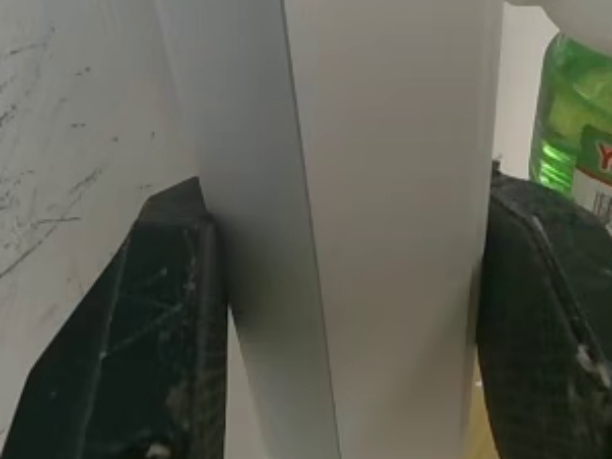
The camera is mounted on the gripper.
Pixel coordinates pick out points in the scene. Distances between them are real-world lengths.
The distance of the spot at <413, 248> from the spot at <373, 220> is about 0.005 metres.
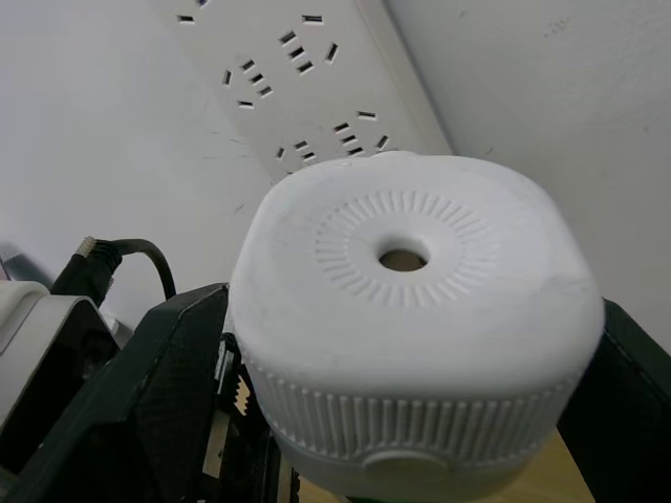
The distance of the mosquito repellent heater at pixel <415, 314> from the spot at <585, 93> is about 0.145 metres.
